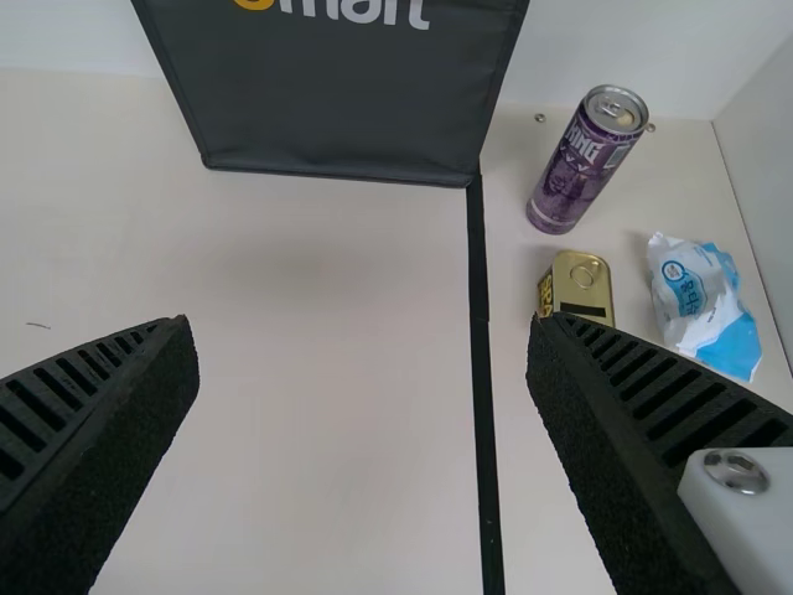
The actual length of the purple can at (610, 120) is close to 0.16 metres.
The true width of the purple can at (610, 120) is 0.05 metres.
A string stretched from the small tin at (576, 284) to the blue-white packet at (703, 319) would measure 0.11 metres.
